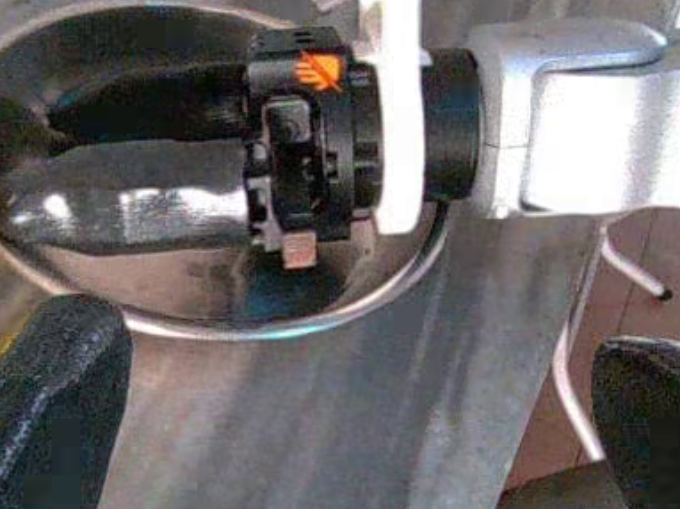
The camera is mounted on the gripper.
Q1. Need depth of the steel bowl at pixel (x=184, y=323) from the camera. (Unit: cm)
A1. 19.2 cm.

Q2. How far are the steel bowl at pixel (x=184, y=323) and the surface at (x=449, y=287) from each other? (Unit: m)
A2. 0.097 m.

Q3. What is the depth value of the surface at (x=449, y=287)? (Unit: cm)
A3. 24.7 cm.

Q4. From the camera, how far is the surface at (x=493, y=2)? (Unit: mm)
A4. 402 mm.

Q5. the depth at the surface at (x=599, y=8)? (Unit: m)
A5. 0.430 m.

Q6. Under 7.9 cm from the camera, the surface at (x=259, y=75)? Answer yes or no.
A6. No.

